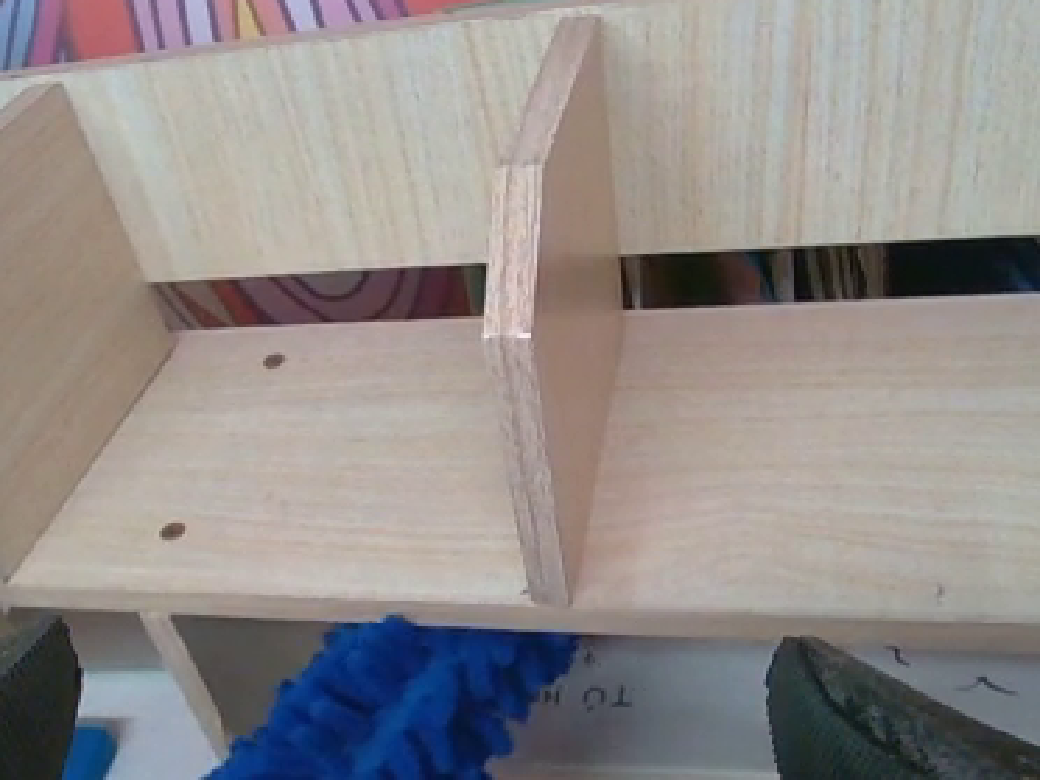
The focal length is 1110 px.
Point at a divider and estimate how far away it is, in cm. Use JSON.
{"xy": [552, 253], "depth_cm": 26.3}
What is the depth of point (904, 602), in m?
0.28
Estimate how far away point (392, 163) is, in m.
0.37
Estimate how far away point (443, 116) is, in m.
0.35
